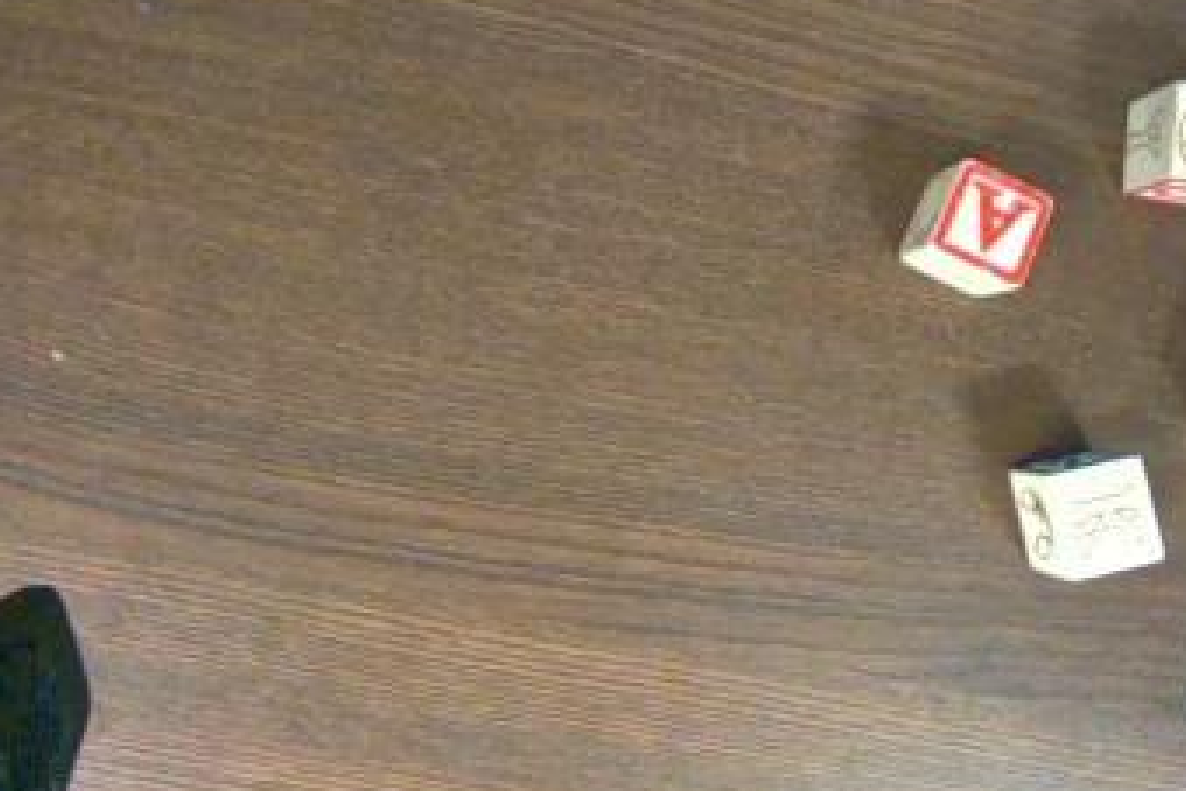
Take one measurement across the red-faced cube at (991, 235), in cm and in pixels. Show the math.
True size: about 3.7 cm
Edge pixels: (918, 203), (1034, 254)
Apparent size = sqrt((1034 - 918)^2 + (254 - 203)^2) = 127 px
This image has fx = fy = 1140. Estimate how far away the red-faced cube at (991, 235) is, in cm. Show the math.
Depth = focal length * true size / apparent size = 1140 * 3.7 / 127 = 33.2 cm
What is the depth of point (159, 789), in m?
0.317
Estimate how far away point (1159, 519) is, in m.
0.357
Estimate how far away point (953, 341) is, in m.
0.359
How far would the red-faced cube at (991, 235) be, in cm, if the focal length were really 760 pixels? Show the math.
Depth = focal length * true size / apparent size = 760 * 3.7 / 127 = 22.1 cm
